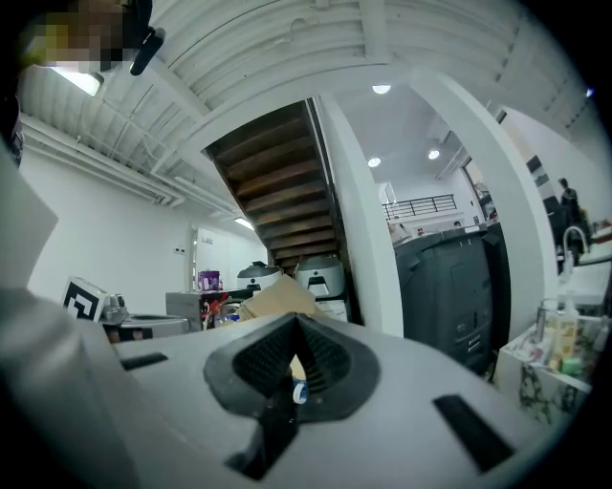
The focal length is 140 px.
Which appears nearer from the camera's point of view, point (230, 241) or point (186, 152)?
point (186, 152)

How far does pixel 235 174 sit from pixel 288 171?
2.168 ft

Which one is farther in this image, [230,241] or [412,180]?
[412,180]

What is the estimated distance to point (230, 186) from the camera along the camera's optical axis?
171.7 cm

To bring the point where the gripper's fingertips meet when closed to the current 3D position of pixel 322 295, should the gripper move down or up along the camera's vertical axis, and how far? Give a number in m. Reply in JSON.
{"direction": "down", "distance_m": 0.449}

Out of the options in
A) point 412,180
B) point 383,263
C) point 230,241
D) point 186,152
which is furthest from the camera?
point 412,180

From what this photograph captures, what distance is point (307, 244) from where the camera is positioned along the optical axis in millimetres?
2462

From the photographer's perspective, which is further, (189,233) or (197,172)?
(189,233)

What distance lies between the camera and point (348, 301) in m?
1.399

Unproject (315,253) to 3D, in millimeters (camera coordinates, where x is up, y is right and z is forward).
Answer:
(-167, 253, 2478)

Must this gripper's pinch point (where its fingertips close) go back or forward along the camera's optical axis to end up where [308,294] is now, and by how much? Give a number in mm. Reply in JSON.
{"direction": "forward", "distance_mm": 774}

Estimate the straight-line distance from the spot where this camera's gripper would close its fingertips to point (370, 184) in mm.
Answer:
739

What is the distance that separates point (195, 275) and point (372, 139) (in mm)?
5804

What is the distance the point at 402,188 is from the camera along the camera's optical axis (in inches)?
207.13

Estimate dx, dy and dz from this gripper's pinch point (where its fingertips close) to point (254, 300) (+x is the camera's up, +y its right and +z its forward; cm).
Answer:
(-14.8, -15.5, 37.5)

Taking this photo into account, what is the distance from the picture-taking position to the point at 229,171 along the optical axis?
1.609 metres

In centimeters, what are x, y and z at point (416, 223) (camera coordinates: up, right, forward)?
(80.1, 463.4, 483.0)

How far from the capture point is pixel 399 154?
13.338 feet

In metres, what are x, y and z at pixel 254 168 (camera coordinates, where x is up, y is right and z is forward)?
(0.908, -0.547, 1.577)

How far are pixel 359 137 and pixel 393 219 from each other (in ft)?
11.206

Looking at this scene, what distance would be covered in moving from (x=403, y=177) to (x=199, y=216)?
24.129ft

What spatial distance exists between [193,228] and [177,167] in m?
1.182

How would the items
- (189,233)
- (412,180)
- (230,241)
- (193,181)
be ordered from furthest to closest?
(412,180), (230,241), (189,233), (193,181)

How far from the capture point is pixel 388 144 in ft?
12.291

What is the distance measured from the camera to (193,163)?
4.565 feet

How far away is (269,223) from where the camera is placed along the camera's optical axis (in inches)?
86.03

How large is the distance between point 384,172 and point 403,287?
6144mm
